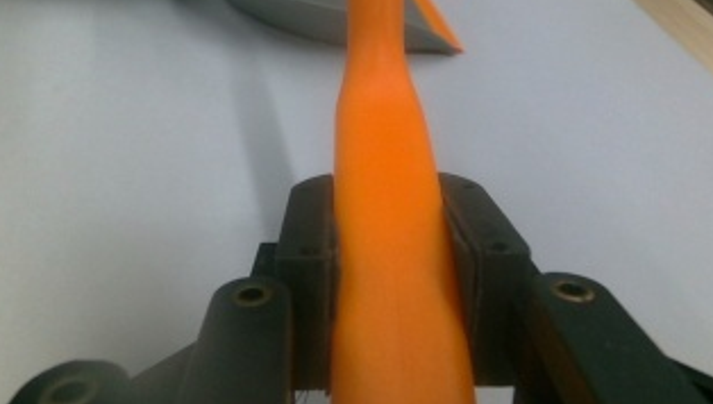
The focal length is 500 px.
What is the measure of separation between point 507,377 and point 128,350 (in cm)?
12.0

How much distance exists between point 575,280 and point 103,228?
0.162 metres

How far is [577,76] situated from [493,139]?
0.085 metres

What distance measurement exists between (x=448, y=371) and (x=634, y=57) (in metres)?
0.301

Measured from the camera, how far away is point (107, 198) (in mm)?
185

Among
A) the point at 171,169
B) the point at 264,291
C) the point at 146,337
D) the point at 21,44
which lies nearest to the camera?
the point at 264,291

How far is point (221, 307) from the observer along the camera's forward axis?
2.65 inches

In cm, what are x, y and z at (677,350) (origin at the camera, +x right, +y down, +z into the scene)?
(11.4, 5.3, 18.0)

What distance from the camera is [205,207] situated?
18.9 cm

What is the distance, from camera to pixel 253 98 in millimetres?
232

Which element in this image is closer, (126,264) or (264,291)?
(264,291)

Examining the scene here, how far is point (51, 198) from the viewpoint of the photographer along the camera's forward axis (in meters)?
0.182

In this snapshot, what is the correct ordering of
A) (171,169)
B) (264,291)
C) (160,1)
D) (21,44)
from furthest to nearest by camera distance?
(160,1) → (21,44) → (171,169) → (264,291)

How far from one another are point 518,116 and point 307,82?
0.354 feet

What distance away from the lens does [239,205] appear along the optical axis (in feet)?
0.630

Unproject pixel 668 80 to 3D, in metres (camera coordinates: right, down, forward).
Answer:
(0.182, -0.071, 0.291)

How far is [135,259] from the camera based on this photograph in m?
0.171

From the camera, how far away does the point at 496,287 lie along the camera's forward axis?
0.247 feet

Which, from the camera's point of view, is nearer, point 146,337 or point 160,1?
point 146,337

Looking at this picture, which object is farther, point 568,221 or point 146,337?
point 568,221

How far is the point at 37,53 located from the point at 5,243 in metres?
0.113

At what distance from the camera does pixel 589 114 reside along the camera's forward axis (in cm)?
26.1

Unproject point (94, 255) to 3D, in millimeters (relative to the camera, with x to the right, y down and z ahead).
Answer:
(-92, 19, 170)
